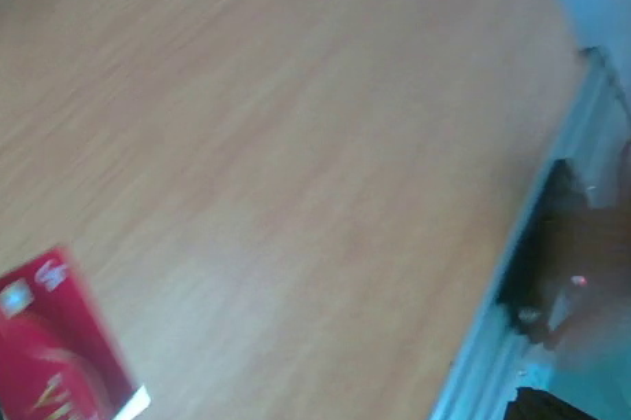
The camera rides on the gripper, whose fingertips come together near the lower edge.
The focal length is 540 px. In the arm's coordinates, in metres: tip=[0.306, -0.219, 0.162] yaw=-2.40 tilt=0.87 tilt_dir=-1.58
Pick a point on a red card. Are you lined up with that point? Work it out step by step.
Red card: at (28, 331)
Going straight down, the gripper lands at: (11, 350)
Offset right in the image: about 0.006 m
Offset up in the image: about 0.008 m
Image right, in the arm's axes = (cos(yaw), sin(yaw)) = (cos(-2.40), sin(-2.40)) = (-0.737, -0.675)
Image up, in the arm's axes = (-sin(yaw), cos(yaw)) = (0.675, -0.737)
Move = offset right * image right + offset up * image up = 0.006 * (-0.737, -0.675) + 0.008 * (0.675, -0.737) = (0.001, -0.010) m
New position = tip + move = (0.306, -0.219) + (0.001, -0.010) = (0.307, -0.229) m
Distance to move = sqrt(0.001^2 + (-0.010)^2) = 0.010 m
Lined up (within 0.02 m)? 0.010 < 0.02, so yes
